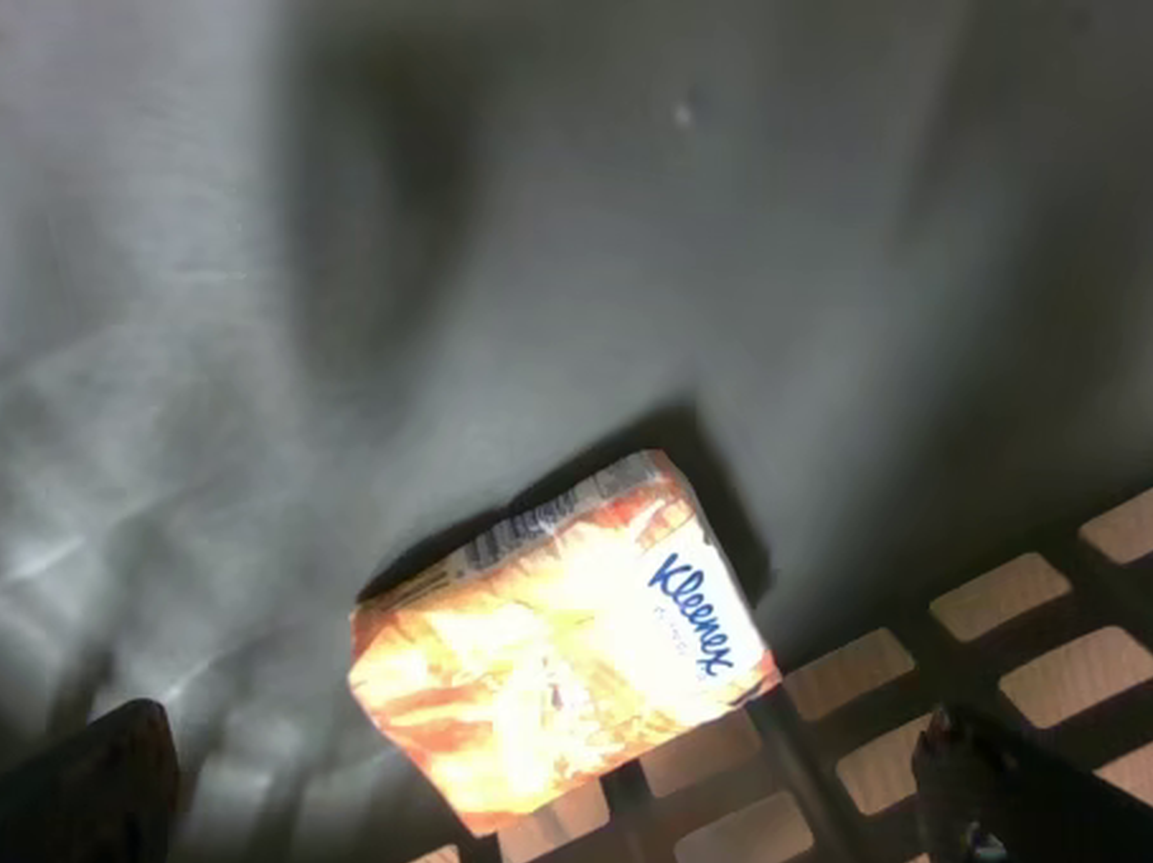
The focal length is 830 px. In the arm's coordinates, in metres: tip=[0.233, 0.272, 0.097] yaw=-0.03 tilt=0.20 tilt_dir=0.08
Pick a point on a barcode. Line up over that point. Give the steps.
Barcode: pixel (537, 521)
Going straight down, the gripper lands at: (458, 459)
Gap right in the image ≈ 0.013 m
Gap up in the image ≈ -0.010 m
Image right, in the arm's axes = (cos(yaw), sin(yaw)) = (cos(-0.03), sin(-0.03)) = (1.000, -0.030)
Image up, in the arm's axes = (-sin(yaw), cos(yaw)) = (0.030, 1.000)
Move = gap right × image right + gap up × image up = 0.013 × (1.000, -0.030) + (-0.010) × (0.030, 1.000) = (0.013, -0.010) m
New position = tip + move = (0.233, 0.272) + (0.013, -0.010) = (0.246, 0.262) m
Distance to move = √(0.013² + (-0.010)²) = 0.016 m
Already lined up (within 0.02 m)? 0.016 < 0.02, so yes
